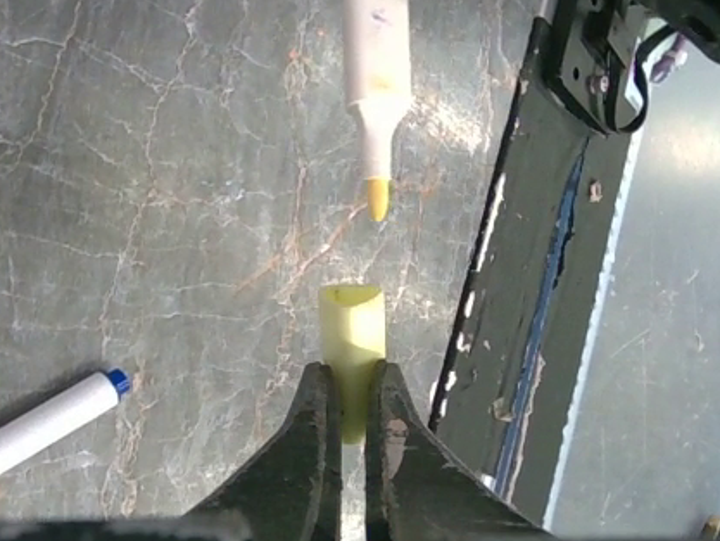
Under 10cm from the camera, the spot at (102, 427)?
no

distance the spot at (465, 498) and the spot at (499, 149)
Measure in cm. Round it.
28cm

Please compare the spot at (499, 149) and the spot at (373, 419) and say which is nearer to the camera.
the spot at (373, 419)

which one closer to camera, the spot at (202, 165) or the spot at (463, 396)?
the spot at (202, 165)

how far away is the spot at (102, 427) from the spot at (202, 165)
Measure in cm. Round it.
8cm

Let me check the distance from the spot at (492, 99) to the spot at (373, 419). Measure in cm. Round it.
24cm

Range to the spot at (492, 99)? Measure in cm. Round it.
32cm

